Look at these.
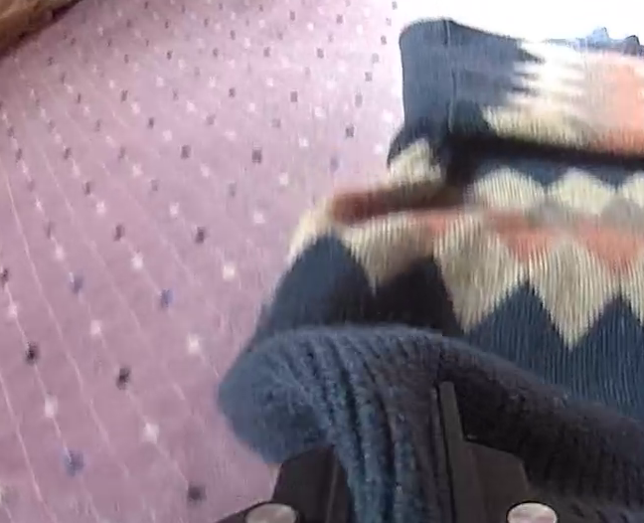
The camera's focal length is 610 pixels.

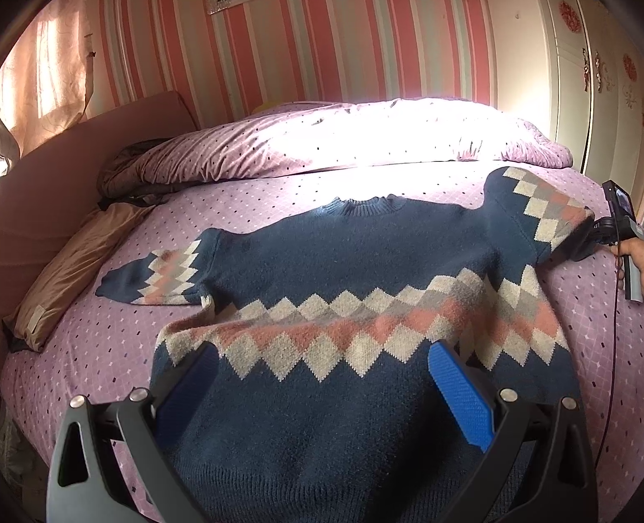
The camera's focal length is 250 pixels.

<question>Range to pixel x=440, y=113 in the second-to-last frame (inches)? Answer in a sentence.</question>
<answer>From the lens, pixel x=440, y=113 in the second-to-last frame is about 13.7 in away.</answer>
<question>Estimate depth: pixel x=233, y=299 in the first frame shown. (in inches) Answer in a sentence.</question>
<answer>From where the picture was taken, pixel x=233, y=299 in the first frame shown is about 11.5 in away.</answer>
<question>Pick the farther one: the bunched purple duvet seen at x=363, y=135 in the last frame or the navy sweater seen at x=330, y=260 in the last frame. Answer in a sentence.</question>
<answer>Between the bunched purple duvet seen at x=363, y=135 in the last frame and the navy sweater seen at x=330, y=260 in the last frame, the greater distance from the camera belongs to the bunched purple duvet.</answer>
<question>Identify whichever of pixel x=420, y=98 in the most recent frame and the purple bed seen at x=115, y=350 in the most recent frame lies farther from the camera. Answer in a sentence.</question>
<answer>Between the purple bed seen at x=115, y=350 in the most recent frame and pixel x=420, y=98 in the most recent frame, the one that lies farther from the camera is pixel x=420, y=98 in the most recent frame.</answer>
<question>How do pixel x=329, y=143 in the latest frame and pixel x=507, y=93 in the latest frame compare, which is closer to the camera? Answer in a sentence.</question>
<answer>Between pixel x=329, y=143 in the latest frame and pixel x=507, y=93 in the latest frame, the one that comes first in depth is pixel x=329, y=143 in the latest frame.</answer>
